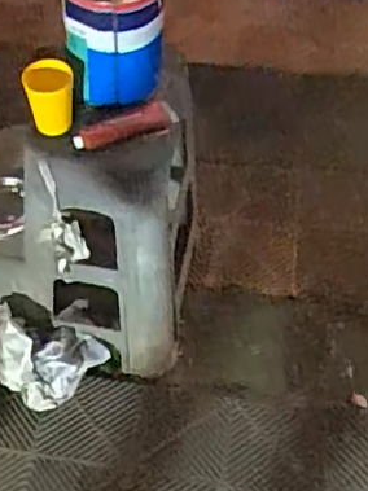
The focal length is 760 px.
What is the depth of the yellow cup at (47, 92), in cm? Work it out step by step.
Opposite edges: (46, 57), (47, 137)
True span ≈ 13.0 cm
Span in the image = sqrt((47 - 46)^2 + (137 - 57)^2) = 80 px
Depth = focal length * true span / span in the image = 760 * 13.0 / 80 = 123.5 cm
